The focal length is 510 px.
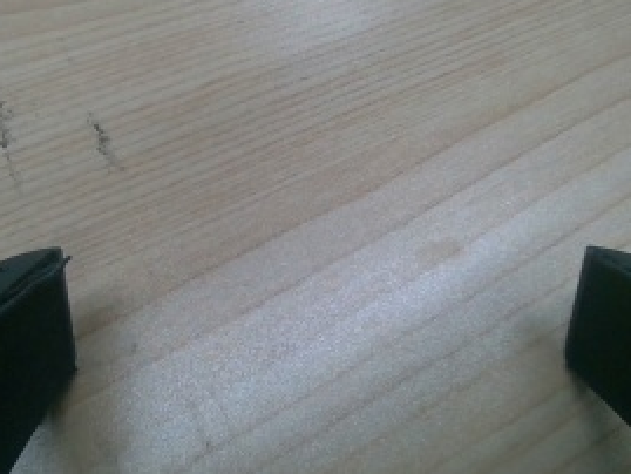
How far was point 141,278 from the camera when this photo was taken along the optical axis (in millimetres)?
101

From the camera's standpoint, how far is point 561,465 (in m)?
0.09

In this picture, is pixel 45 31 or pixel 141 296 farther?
pixel 45 31

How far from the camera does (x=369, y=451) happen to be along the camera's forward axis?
0.298ft

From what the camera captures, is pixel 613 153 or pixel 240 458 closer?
pixel 240 458

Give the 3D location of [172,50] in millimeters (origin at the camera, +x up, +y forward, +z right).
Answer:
(48, 129, -37)

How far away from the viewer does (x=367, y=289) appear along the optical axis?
10.4 centimetres

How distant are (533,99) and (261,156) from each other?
68mm

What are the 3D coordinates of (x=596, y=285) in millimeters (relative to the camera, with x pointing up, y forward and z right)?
(-7, 83, 43)

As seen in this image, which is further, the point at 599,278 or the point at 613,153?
the point at 613,153

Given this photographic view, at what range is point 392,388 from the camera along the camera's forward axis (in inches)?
3.78

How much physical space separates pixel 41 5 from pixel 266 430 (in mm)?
126

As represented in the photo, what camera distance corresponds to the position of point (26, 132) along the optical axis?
114 mm

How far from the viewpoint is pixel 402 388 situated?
96mm

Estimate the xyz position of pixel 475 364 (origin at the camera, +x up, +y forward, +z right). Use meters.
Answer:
(-0.024, 0.099, 0.030)

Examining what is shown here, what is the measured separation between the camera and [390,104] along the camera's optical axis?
126 millimetres

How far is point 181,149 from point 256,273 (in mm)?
36

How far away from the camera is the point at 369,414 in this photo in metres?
0.09

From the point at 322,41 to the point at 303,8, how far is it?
13 mm

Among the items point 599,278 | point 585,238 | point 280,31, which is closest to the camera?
point 599,278

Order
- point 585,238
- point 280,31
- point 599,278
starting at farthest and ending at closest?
point 280,31
point 585,238
point 599,278

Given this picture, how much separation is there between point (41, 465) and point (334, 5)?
12.9cm

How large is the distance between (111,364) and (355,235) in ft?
0.18
